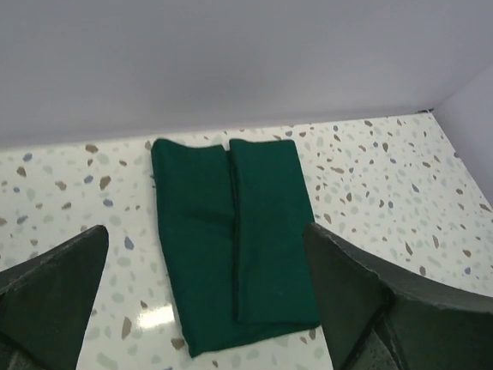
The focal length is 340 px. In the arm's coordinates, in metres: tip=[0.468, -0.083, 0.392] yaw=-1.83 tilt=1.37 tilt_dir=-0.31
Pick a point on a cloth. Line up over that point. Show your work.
Cloth: at (227, 306)
Spot straight below the gripper: (148, 320)
Gap right in the image ≈ 0.108 m
Gap up in the image ≈ 0.018 m
Image right, in the arm's axes = (cos(yaw), sin(yaw)) = (cos(-1.83), sin(-1.83)) = (-0.256, -0.967)
Image up, in the arm's axes = (-sin(yaw), cos(yaw)) = (0.967, -0.256)
Move = gap right × image right + gap up × image up = 0.108 × (-0.256, -0.967) + 0.018 × (0.967, -0.256) = (-0.010, -0.109) m
New position = tip + move = (0.468, -0.083) + (-0.010, -0.109) = (0.458, -0.192) m
Distance to move = √((-0.010)² + (-0.109)²) = 0.109 m
Lined up before the move (within 0.02 m)? 0.109 ≥ 0.02, so no
